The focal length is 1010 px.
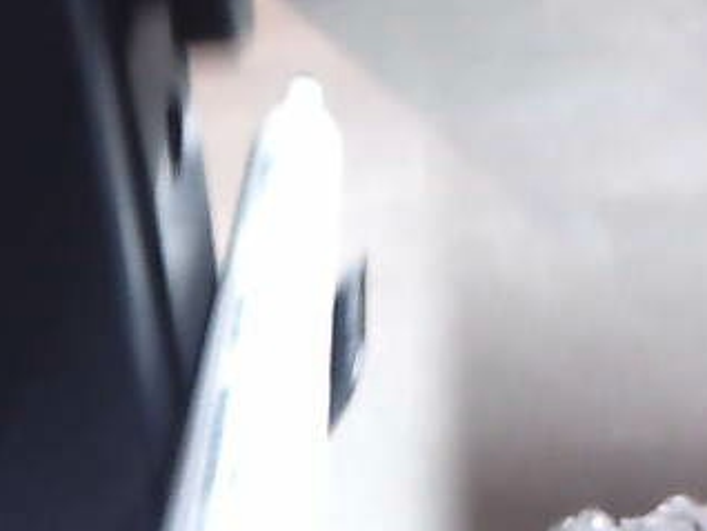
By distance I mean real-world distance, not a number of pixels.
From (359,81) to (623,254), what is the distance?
2.752ft

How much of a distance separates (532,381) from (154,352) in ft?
4.422

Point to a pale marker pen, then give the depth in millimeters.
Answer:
(256, 356), 111 millimeters

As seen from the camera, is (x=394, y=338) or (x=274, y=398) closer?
(x=274, y=398)

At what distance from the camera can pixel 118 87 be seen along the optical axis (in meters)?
0.091

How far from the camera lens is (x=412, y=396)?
1.409 metres

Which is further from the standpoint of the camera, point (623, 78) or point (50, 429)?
point (623, 78)

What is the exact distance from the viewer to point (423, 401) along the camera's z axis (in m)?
1.404

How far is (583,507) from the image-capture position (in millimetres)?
1240

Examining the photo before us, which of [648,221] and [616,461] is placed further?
[648,221]

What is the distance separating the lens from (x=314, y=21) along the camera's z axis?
257.7 centimetres

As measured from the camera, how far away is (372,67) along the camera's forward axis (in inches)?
91.03

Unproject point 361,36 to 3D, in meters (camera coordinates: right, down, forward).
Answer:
(0.020, -0.568, 2.470)

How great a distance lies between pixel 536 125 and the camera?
203.7 centimetres

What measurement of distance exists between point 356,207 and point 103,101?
173.6 centimetres

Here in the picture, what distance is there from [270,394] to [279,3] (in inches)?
106.64

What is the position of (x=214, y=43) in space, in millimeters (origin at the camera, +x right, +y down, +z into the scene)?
(-13, -21, 95)

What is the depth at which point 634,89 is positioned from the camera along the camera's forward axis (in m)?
2.141
